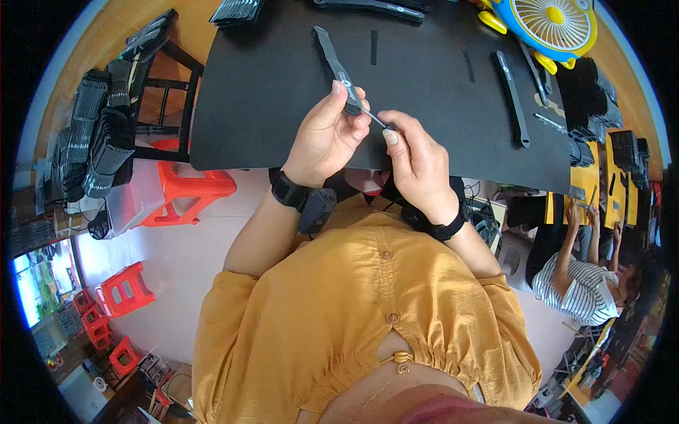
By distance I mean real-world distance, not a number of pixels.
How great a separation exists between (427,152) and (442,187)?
55 millimetres

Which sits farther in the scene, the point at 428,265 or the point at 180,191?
the point at 180,191

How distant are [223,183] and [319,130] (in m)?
0.885

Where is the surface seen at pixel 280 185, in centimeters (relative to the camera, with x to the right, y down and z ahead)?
(-8.2, -4.1, 26.8)

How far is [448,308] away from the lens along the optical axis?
0.199 m

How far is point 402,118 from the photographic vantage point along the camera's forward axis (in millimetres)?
216

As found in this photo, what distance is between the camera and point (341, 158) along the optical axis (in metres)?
0.276

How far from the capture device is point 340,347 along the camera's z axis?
16.9 cm

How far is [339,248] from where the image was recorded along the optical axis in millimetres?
254

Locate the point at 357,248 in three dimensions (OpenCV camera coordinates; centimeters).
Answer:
(1.6, 3.7, 25.6)

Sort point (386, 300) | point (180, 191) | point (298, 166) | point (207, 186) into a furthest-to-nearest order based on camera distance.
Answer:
point (207, 186), point (180, 191), point (298, 166), point (386, 300)

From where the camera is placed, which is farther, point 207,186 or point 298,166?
point 207,186

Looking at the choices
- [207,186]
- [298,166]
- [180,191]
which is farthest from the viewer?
[207,186]

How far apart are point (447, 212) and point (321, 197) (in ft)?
0.547

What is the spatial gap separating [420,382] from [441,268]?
0.439 feet

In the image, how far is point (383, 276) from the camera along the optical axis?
235 mm

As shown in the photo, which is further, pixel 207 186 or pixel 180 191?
pixel 207 186

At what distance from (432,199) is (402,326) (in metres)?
0.154

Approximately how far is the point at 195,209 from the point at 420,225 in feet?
3.424

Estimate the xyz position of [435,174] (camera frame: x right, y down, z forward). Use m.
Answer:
(0.106, -0.050, 0.235)

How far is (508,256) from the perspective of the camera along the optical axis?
89.5 centimetres

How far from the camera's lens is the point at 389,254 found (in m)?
0.253

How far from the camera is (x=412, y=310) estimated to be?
0.656ft
